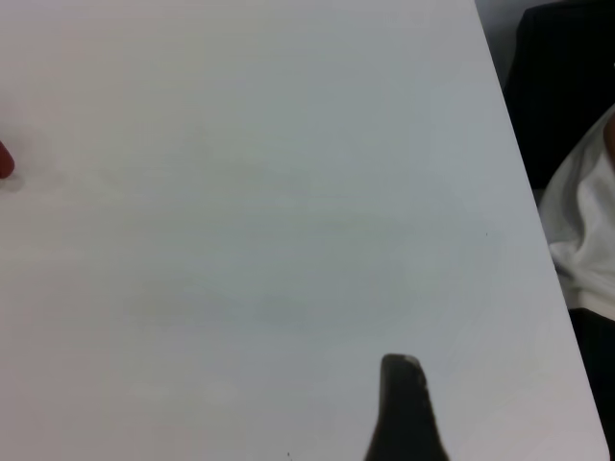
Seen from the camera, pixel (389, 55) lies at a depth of 657 mm.
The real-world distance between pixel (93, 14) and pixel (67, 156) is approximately 196 mm.
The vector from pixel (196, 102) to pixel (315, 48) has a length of 152 mm.
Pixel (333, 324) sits 492 mm from the camera.
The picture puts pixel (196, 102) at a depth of 602 mm.
